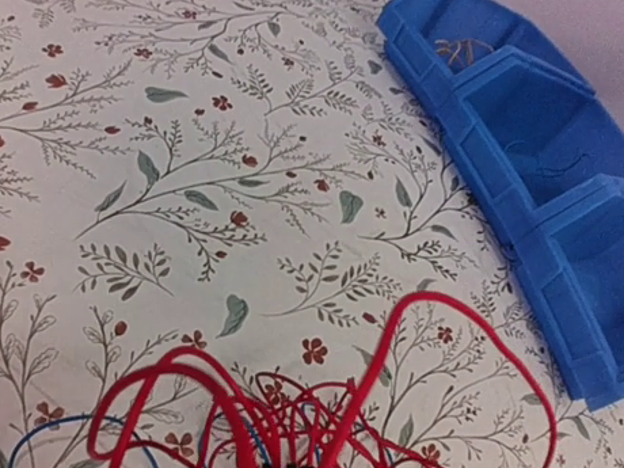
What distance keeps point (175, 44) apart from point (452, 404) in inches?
13.89

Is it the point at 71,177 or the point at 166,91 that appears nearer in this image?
the point at 71,177

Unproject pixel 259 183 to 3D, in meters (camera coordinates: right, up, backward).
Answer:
(-0.035, 0.034, -0.310)

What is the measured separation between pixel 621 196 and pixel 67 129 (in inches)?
16.62

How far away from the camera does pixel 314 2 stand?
529 millimetres

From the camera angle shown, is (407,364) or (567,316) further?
(567,316)

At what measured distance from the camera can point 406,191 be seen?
1.236ft

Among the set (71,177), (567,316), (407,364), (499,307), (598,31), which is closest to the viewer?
(71,177)

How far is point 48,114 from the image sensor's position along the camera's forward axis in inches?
10.39

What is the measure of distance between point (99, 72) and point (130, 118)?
0.181 feet

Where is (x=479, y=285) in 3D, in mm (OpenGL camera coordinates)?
(134, -40, -352)

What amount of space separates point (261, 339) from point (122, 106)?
0.614ft

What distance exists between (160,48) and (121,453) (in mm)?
311

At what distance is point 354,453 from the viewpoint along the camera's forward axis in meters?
0.229

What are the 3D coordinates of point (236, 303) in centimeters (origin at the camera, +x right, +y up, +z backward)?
(-4.1, -3.8, -25.1)

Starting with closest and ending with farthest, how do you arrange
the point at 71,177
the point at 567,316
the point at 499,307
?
1. the point at 71,177
2. the point at 567,316
3. the point at 499,307

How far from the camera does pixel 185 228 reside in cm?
26.3

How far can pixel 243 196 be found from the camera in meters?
0.297

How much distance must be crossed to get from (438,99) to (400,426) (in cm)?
31.0

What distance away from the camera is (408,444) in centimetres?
24.6

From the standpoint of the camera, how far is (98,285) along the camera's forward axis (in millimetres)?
220

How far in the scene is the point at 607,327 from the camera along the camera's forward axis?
0.412 meters
